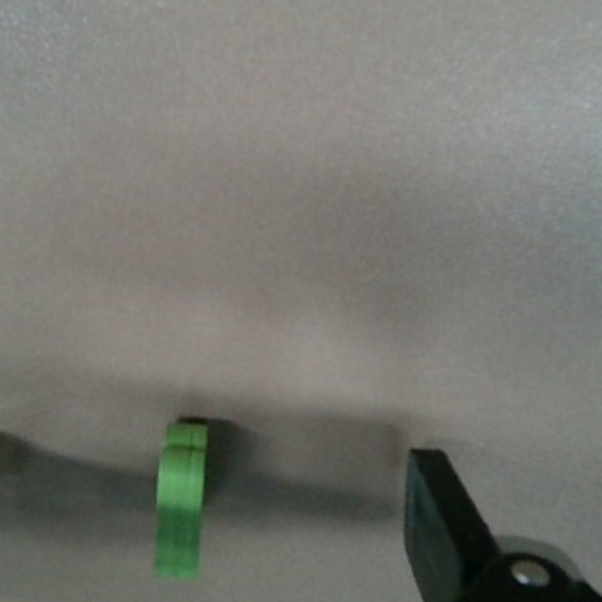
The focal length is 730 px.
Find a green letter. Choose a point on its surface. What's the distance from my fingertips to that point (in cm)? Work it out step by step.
Where the fingertips would meet: at (192, 482), depth ≈ 16.4 cm
Green letter: at (183, 501), depth ≈ 13.0 cm
Forward = object depth − fingertip depth = 13.0 − 16.4 = -3.4 cm
Right of the fingertips ≈ 0.1 cm
Down from the fingertips ≈ -1.0 cm
Straight-line distance = √(forward² + right² + down²) = √((-3.4)² + 0.1² + (-1.0)²) = 3.5 cm
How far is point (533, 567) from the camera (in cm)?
10.6
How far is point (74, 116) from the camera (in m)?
0.140
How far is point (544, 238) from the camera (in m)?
0.143
